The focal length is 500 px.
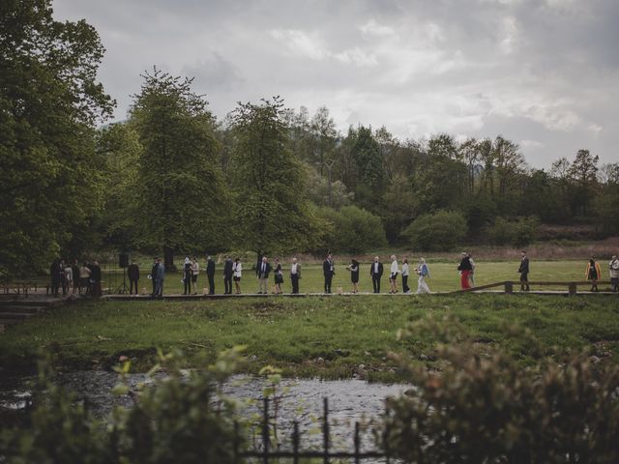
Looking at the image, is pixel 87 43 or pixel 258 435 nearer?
pixel 258 435

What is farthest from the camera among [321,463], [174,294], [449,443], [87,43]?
[174,294]

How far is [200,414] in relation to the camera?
159 inches

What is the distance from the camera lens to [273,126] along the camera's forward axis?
2096 inches

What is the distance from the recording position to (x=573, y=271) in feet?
138

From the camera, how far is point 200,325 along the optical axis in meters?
20.8

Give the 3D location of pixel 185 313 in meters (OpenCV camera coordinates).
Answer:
(-5.71, 3.75, 23.17)

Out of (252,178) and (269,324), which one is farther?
(252,178)

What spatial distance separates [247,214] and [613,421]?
4568cm

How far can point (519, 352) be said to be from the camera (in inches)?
661

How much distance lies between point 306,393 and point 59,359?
8.97m

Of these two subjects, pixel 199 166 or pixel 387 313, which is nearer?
pixel 387 313

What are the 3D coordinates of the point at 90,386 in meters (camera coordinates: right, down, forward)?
(-6.21, 4.38, 14.30)

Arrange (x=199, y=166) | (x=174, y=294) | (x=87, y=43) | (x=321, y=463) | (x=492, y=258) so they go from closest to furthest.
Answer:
(x=321, y=463)
(x=87, y=43)
(x=174, y=294)
(x=199, y=166)
(x=492, y=258)

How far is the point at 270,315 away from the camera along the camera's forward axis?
22547 mm

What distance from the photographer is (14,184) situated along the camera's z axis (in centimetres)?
1998

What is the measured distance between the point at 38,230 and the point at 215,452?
19.2 meters

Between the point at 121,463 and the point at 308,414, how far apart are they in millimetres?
7234

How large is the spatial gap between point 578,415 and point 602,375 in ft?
1.71

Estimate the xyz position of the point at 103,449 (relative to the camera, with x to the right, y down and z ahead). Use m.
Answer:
(-1.78, 1.87, 4.35)

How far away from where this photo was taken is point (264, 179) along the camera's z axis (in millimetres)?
52500

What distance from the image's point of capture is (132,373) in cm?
1578

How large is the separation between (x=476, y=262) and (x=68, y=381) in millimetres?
53834
